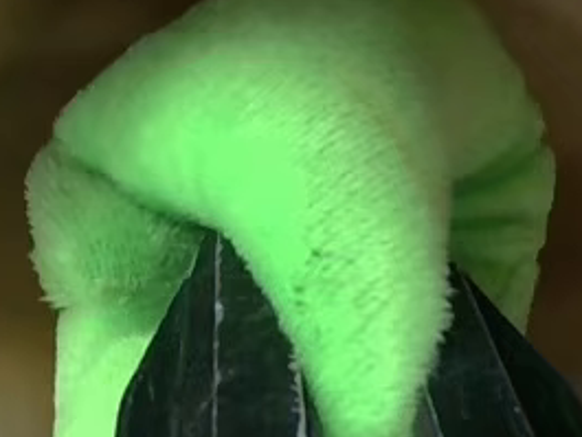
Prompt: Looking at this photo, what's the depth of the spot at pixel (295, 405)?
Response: roughly 6.4 cm

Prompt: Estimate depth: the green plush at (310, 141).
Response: roughly 6.8 cm

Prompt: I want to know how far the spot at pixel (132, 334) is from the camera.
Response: roughly 9.7 cm

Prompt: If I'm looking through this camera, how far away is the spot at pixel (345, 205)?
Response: roughly 6.8 cm

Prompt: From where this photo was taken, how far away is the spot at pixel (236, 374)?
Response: roughly 6.5 cm

